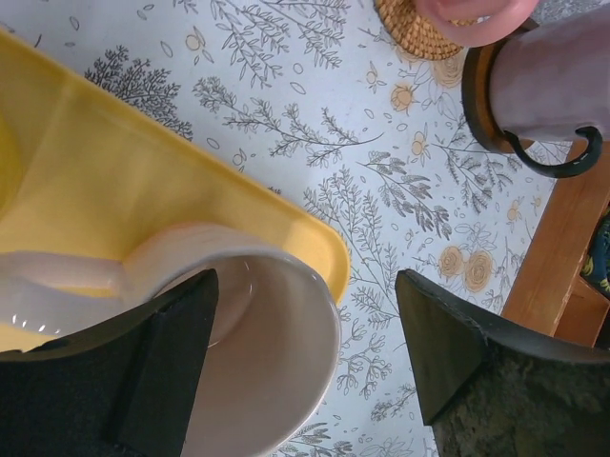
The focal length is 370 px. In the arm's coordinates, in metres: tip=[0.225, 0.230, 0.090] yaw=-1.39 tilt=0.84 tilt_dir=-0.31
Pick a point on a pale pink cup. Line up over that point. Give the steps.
Pale pink cup: pixel (277, 382)
Going straight down, the gripper lands at: (301, 276)
Offset right in the image ≈ -0.004 m
Offset up in the image ≈ -0.056 m
Image right, in the arm's axes = (cos(yaw), sin(yaw)) = (cos(-1.39), sin(-1.39)) = (0.180, -0.984)
Image up, in the arm's axes = (-sin(yaw), cos(yaw)) = (0.984, 0.180)
Move = offset right * image right + offset up * image up = -0.004 * (0.180, -0.984) + (-0.056) * (0.984, 0.180) = (-0.056, -0.006) m
Goal = tip + move = (0.225, 0.230) + (-0.056, -0.006) = (0.169, 0.224) m
Length of the move = sqrt((-0.056)^2 + (-0.006)^2) = 0.056 m
Lined up before the move (within 0.02 m)? 0.056 >= 0.02, so no
